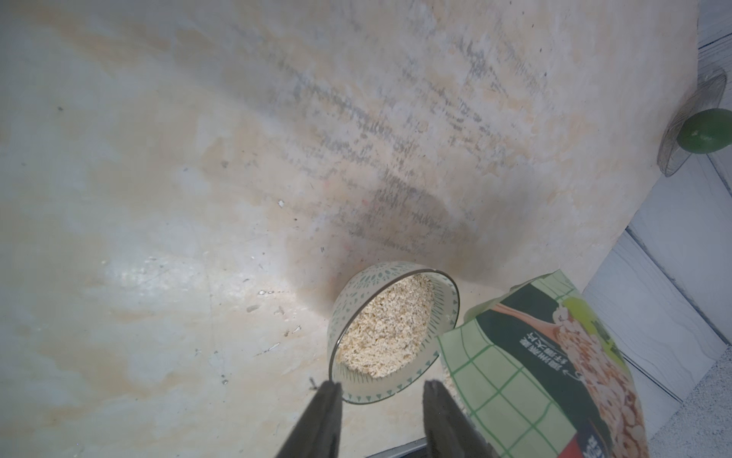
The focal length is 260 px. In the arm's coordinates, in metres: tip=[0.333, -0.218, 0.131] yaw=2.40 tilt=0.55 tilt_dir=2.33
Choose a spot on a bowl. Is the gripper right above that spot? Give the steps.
Bowl: pixel (356, 285)
Spot straight below the gripper: (288, 245)
Error right in the image ≈ 0.036 m
Error up in the image ≈ -0.026 m
Image right, in the arm's axes = (cos(yaw), sin(yaw)) = (cos(2.40), sin(2.40)) = (-0.737, 0.675)
Image up, in the arm's axes = (-sin(yaw), cos(yaw)) = (-0.675, -0.737)
Move = error right · image right + error up · image up = 0.036 · (-0.737, 0.675) + (-0.026) · (-0.675, -0.737) = (-0.009, 0.043) m
Goal = tip + move = (0.333, -0.218) + (-0.009, 0.043) = (0.324, -0.175) m
Distance to move = √((-0.009)² + 0.043²) = 0.044 m
Lined up (within 0.02 m)? 0.044 ≥ 0.02, so no
